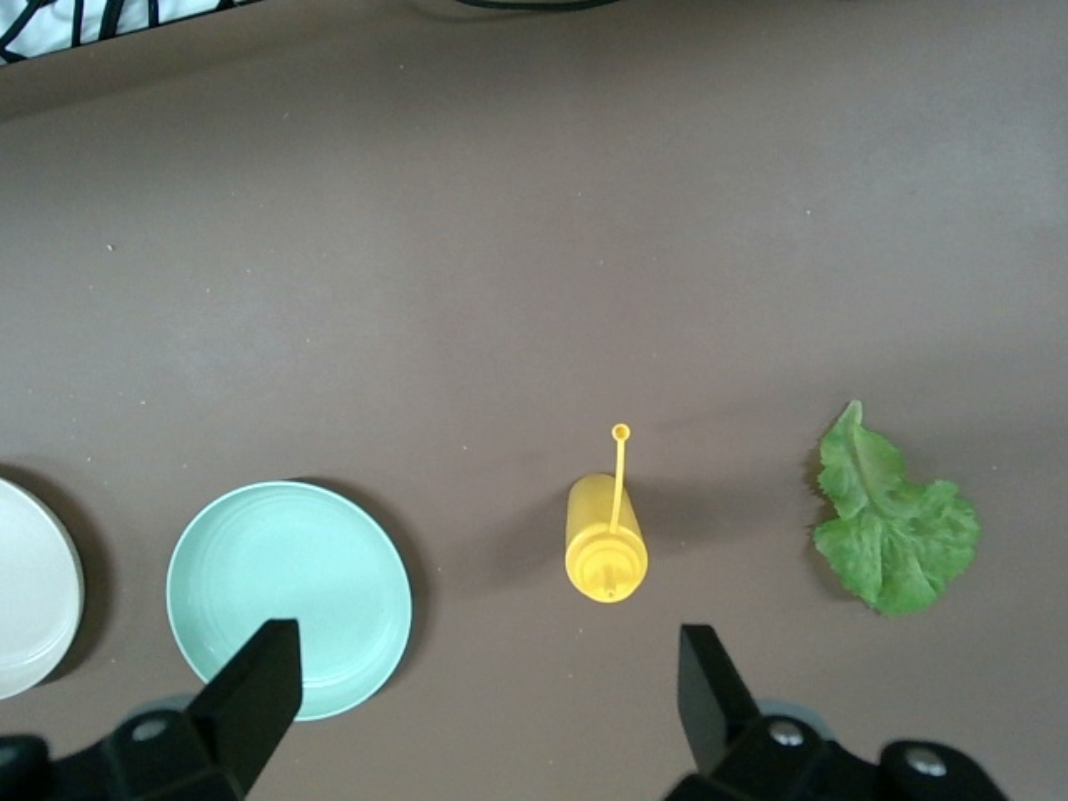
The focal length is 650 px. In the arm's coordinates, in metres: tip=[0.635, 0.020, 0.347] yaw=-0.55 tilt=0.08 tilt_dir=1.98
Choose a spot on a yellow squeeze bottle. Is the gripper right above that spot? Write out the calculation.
Yellow squeeze bottle: at (606, 558)
Where the gripper would land: (548, 446)
Offset right in the image ≈ 0.038 m
Offset up in the image ≈ -0.043 m
Image right, in the arm's axes = (cos(yaw), sin(yaw)) = (cos(-0.55), sin(-0.55)) = (0.853, -0.523)
Image up, in the arm's axes = (-sin(yaw), cos(yaw)) = (0.523, 0.853)
Move = offset right · image right + offset up · image up = 0.038 · (0.853, -0.523) + (-0.043) · (0.523, 0.853) = (0.010, -0.057) m
Goal = tip + move = (0.635, 0.020) + (0.010, -0.057) = (0.645, -0.037) m
Length of the move = √(0.010² + (-0.057)²) = 0.058 m
Lined up (within 0.02 m)? 0.058 ≥ 0.02, so no
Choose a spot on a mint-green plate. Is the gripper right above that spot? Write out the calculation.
Mint-green plate: at (279, 549)
Where the gripper would land: (548, 446)
Offset right in the image ≈ -0.221 m
Offset up in the image ≈ -0.085 m
Image right, in the arm's axes = (cos(yaw), sin(yaw)) = (cos(-0.55), sin(-0.55)) = (0.853, -0.523)
Image up, in the arm's axes = (-sin(yaw), cos(yaw)) = (0.523, 0.853)
Move = offset right · image right + offset up · image up = -0.221 · (0.853, -0.523) + (-0.085) · (0.523, 0.853) = (-0.233, 0.043) m
Goal = tip + move = (0.635, 0.020) + (-0.233, 0.043) = (0.402, 0.063) m
Length of the move = √((-0.233)² + 0.043²) = 0.237 m
Lined up (within 0.02 m)? 0.237 ≥ 0.02, so no
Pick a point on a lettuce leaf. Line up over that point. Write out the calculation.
Lettuce leaf: at (903, 538)
Where the gripper would land: (548, 446)
Offset right in the image ≈ 0.275 m
Offset up in the image ≈ -0.072 m
Image right, in the arm's axes = (cos(yaw), sin(yaw)) = (cos(-0.55), sin(-0.55)) = (0.853, -0.523)
Image up, in the arm's axes = (-sin(yaw), cos(yaw)) = (0.523, 0.853)
Move = offset right · image right + offset up · image up = 0.275 · (0.853, -0.523) + (-0.072) · (0.523, 0.853) = (0.197, -0.205) m
Goal = tip + move = (0.635, 0.020) + (0.197, -0.205) = (0.832, -0.185) m
Length of the move = √(0.197² + (-0.205)²) = 0.284 m
Lined up already (within 0.02 m)? 0.284 ≥ 0.02, so no
